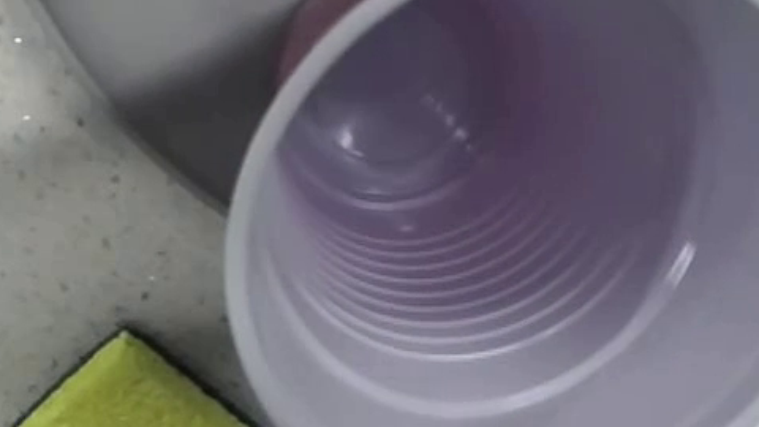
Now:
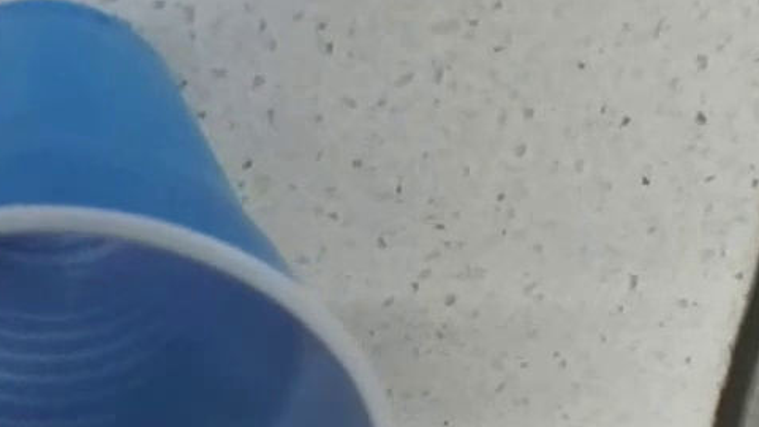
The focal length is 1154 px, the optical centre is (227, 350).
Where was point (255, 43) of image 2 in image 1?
out of view
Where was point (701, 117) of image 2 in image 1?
out of view
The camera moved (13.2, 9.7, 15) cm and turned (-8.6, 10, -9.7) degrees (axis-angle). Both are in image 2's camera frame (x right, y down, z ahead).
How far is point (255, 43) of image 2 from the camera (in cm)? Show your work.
In image 1: out of view, so can't triangulate
Estimated depth ≈ 23.6 cm
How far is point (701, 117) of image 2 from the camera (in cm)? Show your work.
In image 1: out of view, so can't triangulate
Estimated depth ≈ 25.7 cm
